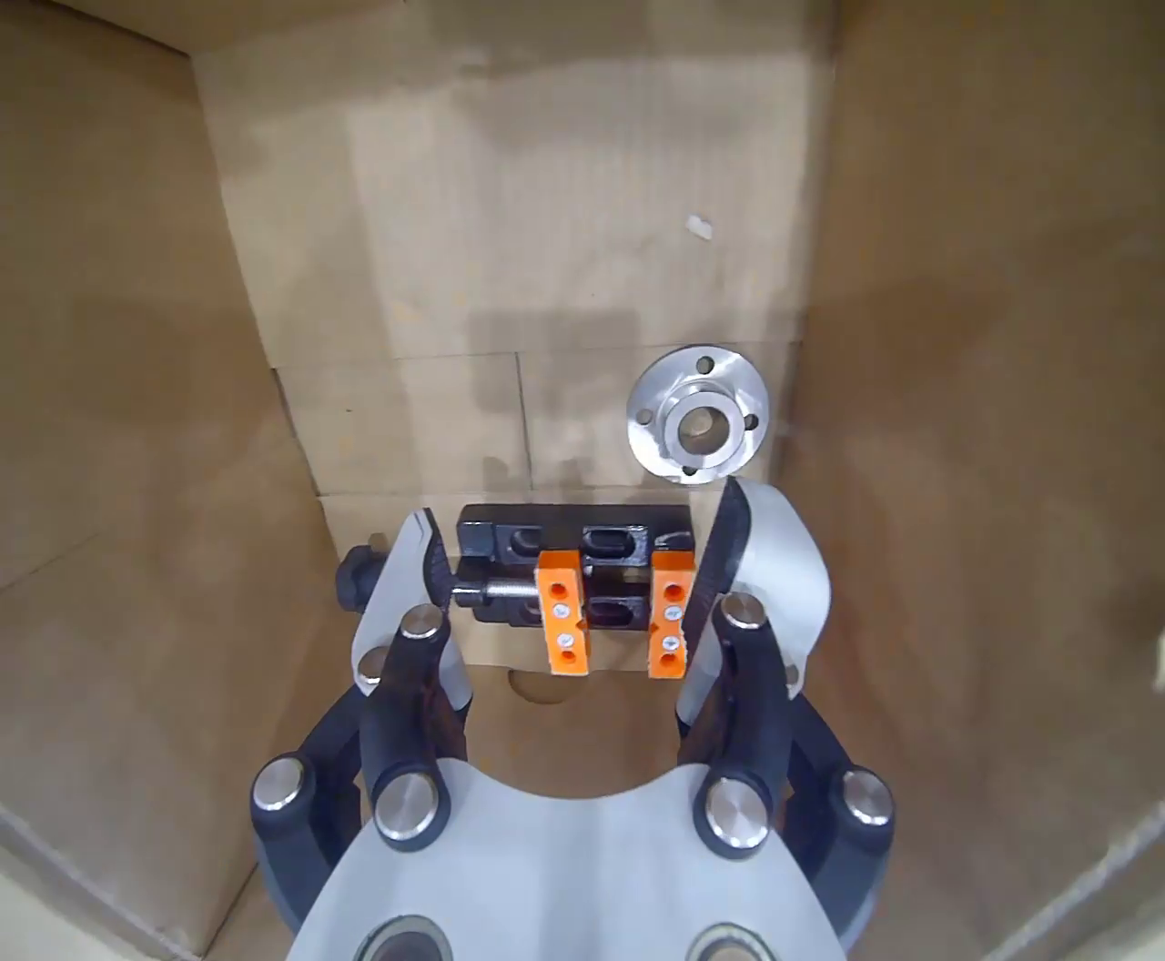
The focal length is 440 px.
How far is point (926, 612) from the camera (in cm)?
9.7
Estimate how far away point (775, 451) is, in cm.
18.5
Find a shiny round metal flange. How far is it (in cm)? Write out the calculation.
Pixel: (689, 409)
Edge pixels: (627, 414), (768, 414)
Size in pixels = 768 - 627 = 141 px
Real size ~ 5.6 cm
Depth = focal length * real size / size in pixels = 440 * 5.6 / 141 = 17.5 cm
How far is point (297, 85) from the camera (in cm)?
14.0
